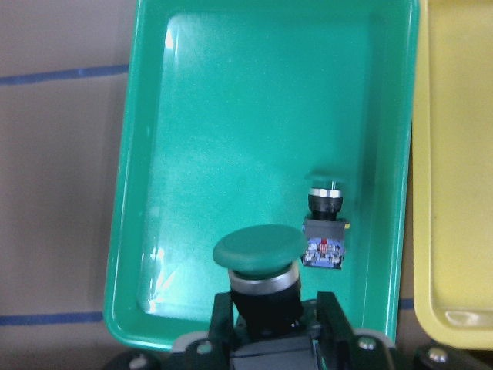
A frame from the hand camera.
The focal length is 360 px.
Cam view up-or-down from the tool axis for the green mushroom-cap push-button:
up
